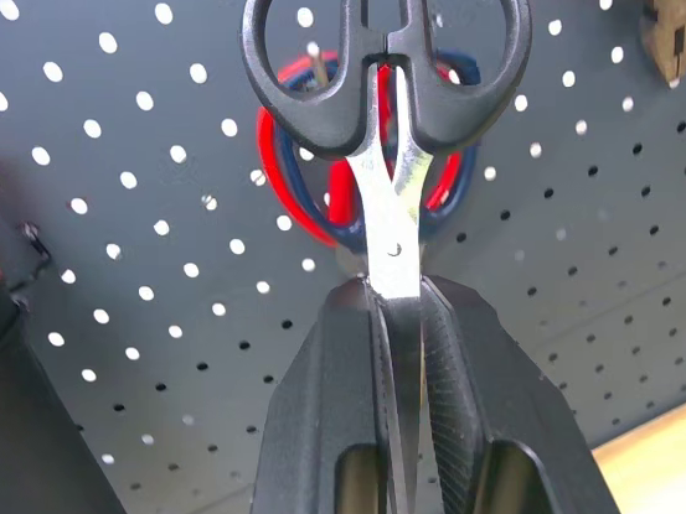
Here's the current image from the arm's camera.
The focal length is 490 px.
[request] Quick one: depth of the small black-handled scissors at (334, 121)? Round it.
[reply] around 4 inches
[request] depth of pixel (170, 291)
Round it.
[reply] around 9 inches
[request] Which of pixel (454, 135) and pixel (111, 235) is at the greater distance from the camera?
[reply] pixel (111, 235)
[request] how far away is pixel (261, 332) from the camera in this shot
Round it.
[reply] around 9 inches
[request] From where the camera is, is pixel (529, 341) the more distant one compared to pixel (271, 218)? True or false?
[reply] true
